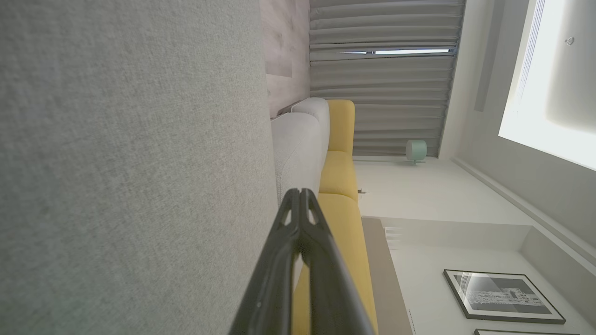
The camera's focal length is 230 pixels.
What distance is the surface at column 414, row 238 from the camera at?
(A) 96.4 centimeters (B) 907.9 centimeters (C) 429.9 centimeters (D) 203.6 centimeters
D
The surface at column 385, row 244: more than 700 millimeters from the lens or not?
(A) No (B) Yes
B
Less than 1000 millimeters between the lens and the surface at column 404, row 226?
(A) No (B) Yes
A
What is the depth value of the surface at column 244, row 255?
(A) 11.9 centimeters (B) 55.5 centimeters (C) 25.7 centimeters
C
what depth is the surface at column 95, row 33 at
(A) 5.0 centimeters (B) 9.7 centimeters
B
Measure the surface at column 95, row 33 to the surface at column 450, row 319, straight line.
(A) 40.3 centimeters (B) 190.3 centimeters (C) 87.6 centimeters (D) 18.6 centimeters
B
